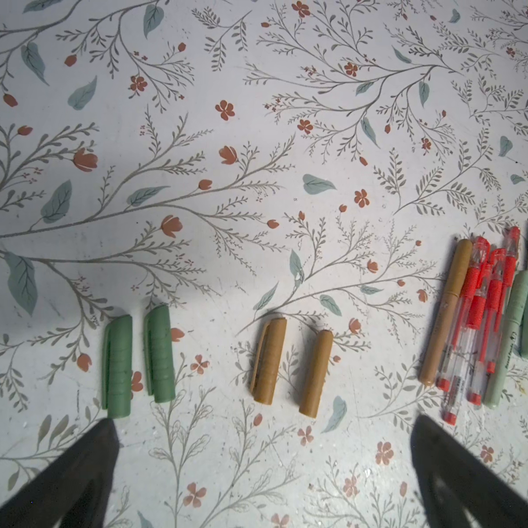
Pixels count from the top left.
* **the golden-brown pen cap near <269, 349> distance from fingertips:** 117 mm.
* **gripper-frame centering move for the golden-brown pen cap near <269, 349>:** 5 mm to the right / 58 mm down.
